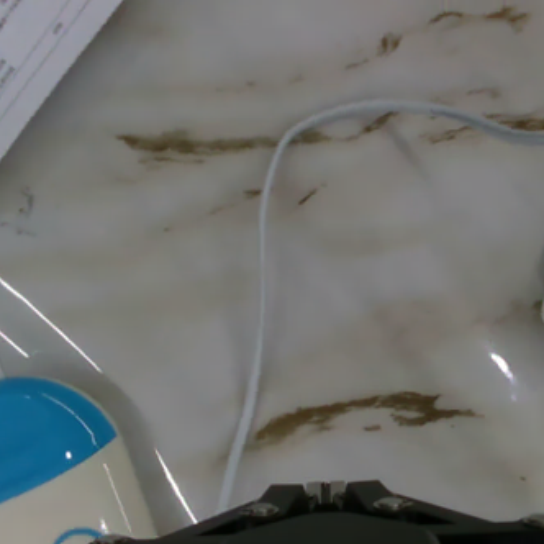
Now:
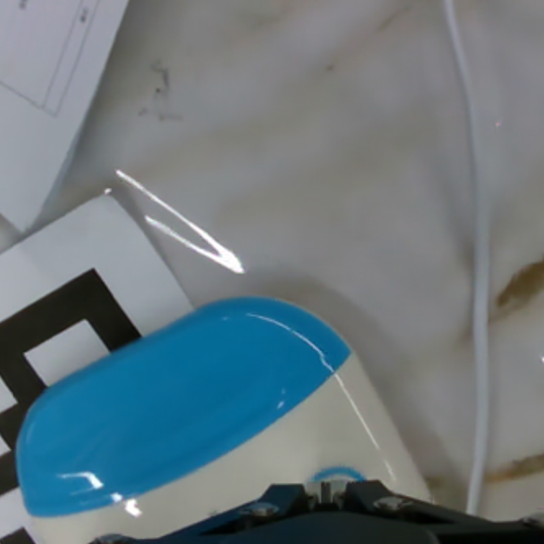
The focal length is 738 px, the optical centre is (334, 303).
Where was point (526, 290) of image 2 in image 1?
[279, 432]
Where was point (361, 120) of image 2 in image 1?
[181, 275]
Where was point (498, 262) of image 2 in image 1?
[262, 406]
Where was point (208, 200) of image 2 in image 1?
[43, 304]
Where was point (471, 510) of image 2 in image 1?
out of view
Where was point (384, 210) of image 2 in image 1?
[184, 346]
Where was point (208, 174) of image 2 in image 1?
[48, 284]
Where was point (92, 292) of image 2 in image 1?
out of view
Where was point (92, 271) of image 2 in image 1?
out of view
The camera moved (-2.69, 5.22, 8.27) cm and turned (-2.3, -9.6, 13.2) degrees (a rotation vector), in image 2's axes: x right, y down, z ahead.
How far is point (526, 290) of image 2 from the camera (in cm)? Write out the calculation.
Same point in image 1: (279, 432)
Lens distortion: small
Without the rotation = (279, 432) rotated by (2.3, 9.6, -13.2) degrees = (429, 397)
Disparity in y = 397 - 290 = 107 px
Pixels from centre = 397 - 303 = 94 px
Depth = (focal length * move down - pixels from centre * move ahead) / disparity = (738 * 5.22 - 94 * 8.27) / 107 = (3852.36 - 777.38) / 107 = 3074.98 / 107 = 28.7 cm
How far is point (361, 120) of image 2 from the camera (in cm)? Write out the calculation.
Same point in image 1: (181, 275)
Lens distortion: small
Without the rotation = (181, 275) rotated by (2.3, 9.6, -13.2) degrees = (300, 267)
Disparity in y = 267 - 120 = 147 px
Pixels from centre = 267 - 303 = -36 px
Depth = (focal length * move down - pixels from centre * move ahead) / disparity = (738 * 5.22 - (-36) * 8.27) / 147 = (3852.36 - (-297.72)) / 147 = 4150.08 / 147 = 28.2 cm
